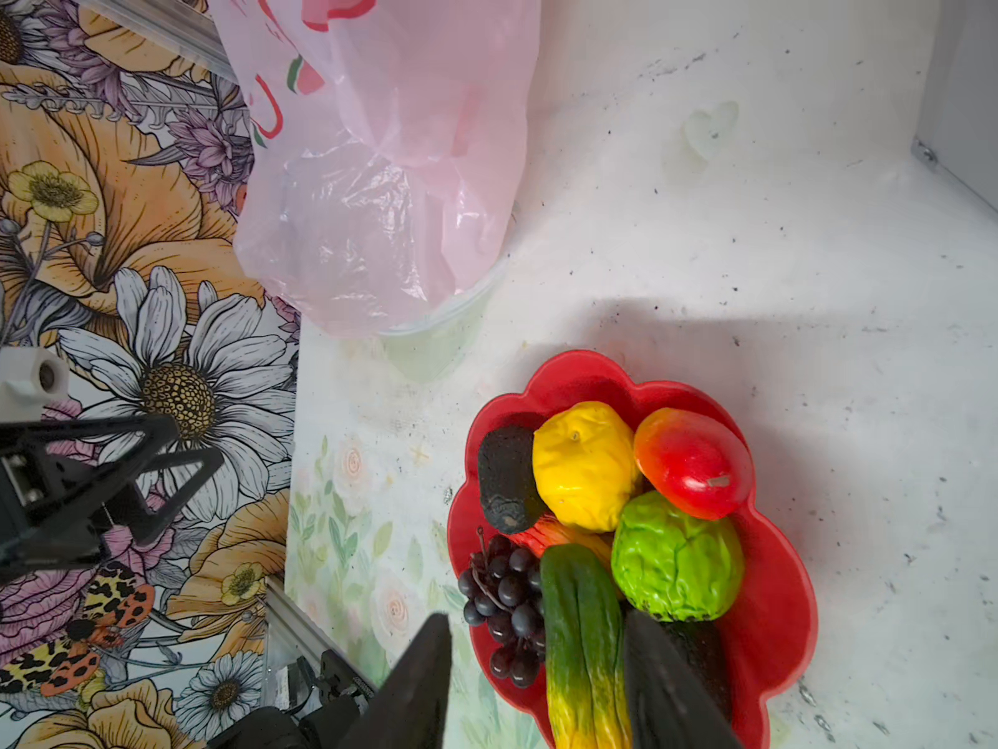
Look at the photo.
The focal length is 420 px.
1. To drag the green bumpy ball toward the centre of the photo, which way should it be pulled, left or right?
Left.
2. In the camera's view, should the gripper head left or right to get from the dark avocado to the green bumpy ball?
Right.
